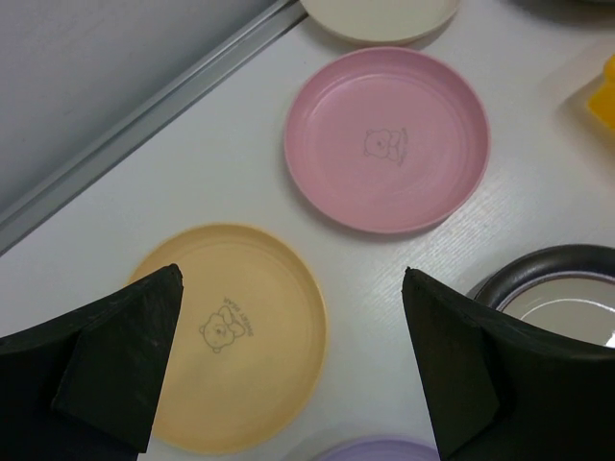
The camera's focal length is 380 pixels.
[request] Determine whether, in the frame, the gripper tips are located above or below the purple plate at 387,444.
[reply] above
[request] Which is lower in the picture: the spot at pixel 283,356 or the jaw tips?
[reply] the spot at pixel 283,356
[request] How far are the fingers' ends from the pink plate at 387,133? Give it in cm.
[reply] 27.9 cm
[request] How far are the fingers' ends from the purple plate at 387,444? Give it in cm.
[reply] 23.3 cm
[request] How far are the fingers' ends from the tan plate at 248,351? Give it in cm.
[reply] 22.1 cm
